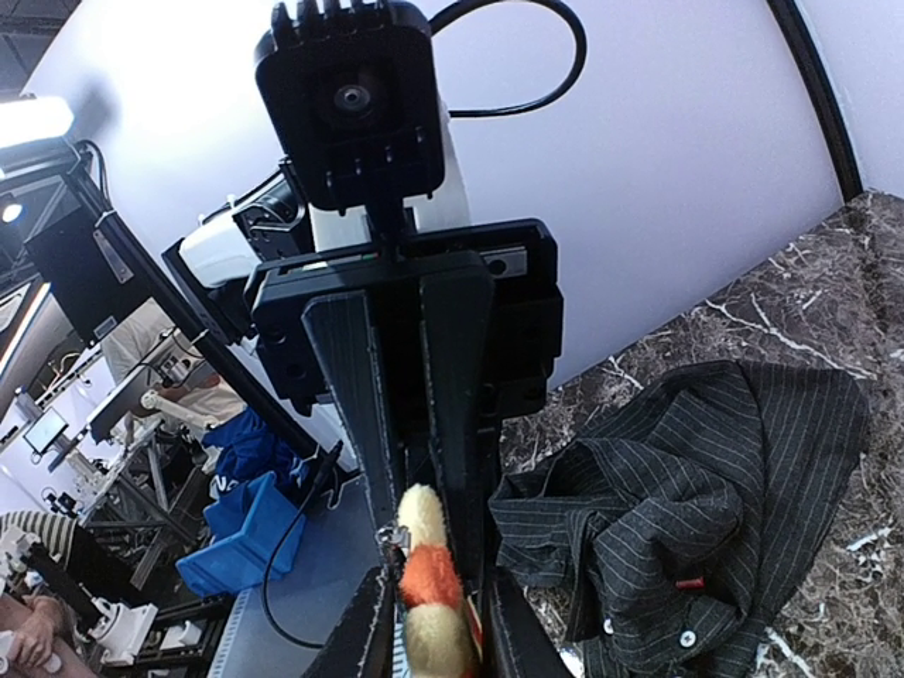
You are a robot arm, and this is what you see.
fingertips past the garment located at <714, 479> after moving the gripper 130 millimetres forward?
No.
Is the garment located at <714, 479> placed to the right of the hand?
Yes.
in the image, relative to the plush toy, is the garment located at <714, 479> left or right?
right
